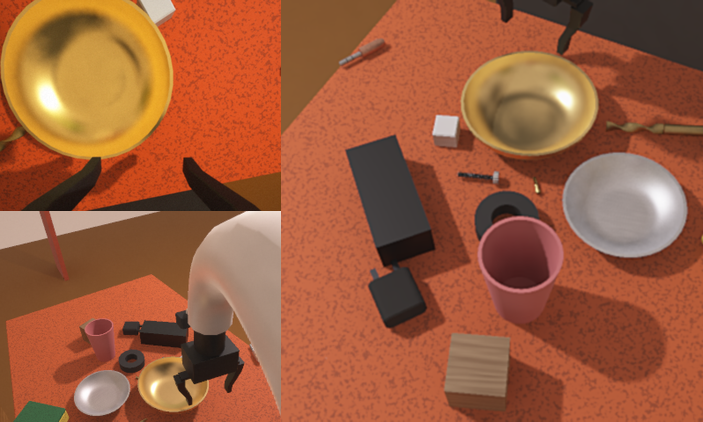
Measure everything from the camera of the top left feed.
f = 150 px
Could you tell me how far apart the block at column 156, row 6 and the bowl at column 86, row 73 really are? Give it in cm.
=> 9.8 cm or so.
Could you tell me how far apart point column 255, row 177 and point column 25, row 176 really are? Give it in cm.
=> 146.8 cm or so.
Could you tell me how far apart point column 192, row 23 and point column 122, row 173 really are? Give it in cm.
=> 19.9 cm or so.
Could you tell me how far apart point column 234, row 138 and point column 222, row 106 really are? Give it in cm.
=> 4.6 cm or so.
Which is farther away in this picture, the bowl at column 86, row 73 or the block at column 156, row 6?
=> Probably the bowl.
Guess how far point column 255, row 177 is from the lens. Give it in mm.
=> Approximately 1136 mm.
